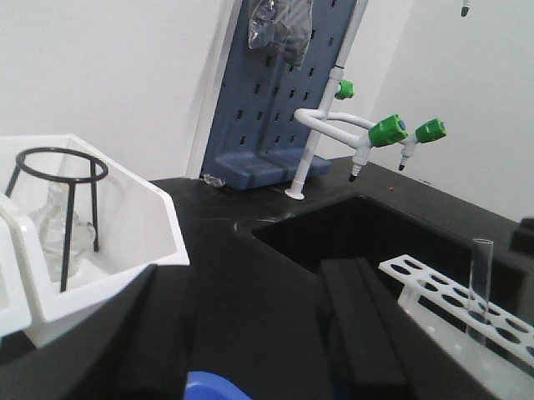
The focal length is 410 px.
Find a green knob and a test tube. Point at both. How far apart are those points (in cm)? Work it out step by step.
Green knob: pixel (390, 131), depth ≈ 62.6 cm
Test tube: pixel (482, 246), depth ≈ 43.1 cm
Gap in the image plane ≈ 14.9 cm
Depth gap = 62.6 − 43.1 = 19.5 cm
Distance = √(gap in the image plane² + depth gap²) = √(14.9² + 19.5²) = 24.5 cm
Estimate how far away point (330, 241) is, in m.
0.980
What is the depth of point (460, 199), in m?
1.309
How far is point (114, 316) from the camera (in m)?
0.083
